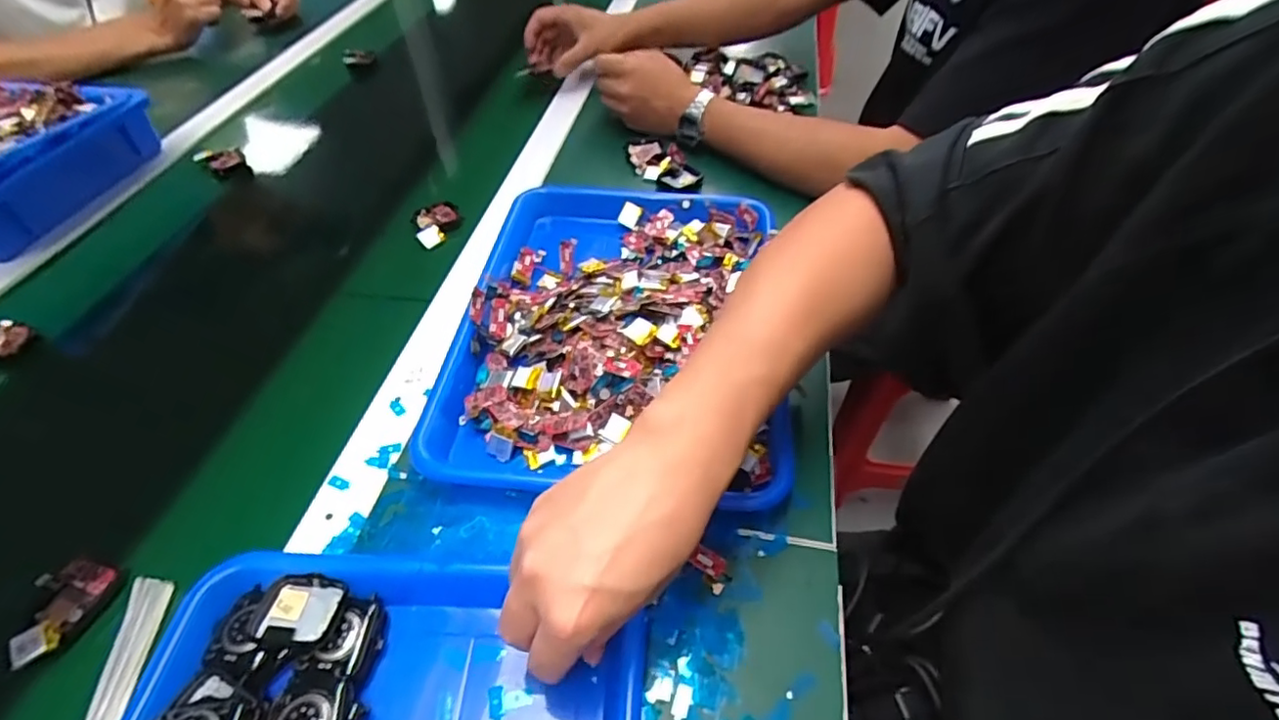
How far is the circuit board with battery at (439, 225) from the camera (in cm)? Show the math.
Edge pixels: (434, 203), (434, 248)
True size ≈ 4.6 cm
Apparent size = 248 − 203 = 45 px
Focal length ≈ 600 px
Distance from the camera = focal length × true size / apparent size = 600 × 4.6 / 45 = 61.3 cm
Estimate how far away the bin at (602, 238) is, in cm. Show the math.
Edge pixels: (408, 445), (794, 445)
True size ≈ 31.1 cm
Apparent size = 794 − 408 = 386 px
Distance from the camera = focal length × true size / apparent size = 600 × 31.1 / 386 = 48.3 cm
